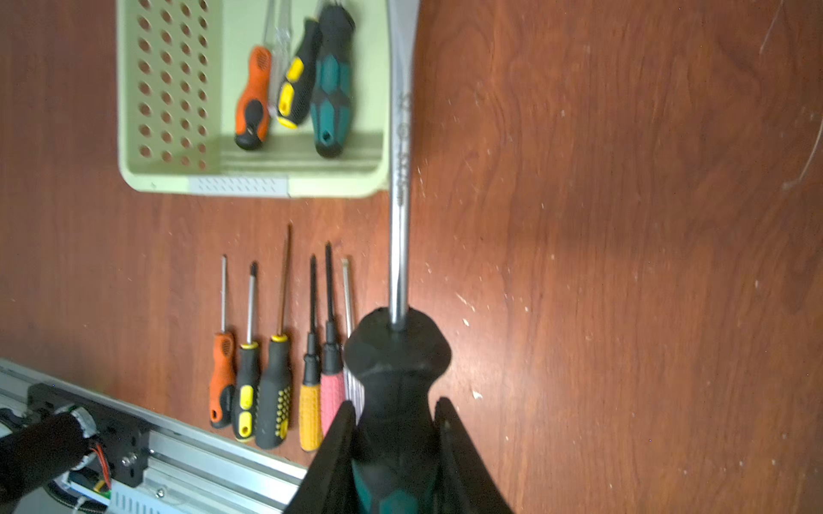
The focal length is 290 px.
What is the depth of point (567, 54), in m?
0.207
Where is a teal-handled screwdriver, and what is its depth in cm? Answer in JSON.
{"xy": [330, 109], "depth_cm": 22.2}
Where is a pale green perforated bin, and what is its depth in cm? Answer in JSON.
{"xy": [184, 41], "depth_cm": 25.1}
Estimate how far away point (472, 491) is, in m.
0.050
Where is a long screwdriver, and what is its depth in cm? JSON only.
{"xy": [275, 379], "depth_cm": 25.9}
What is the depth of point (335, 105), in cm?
22.3
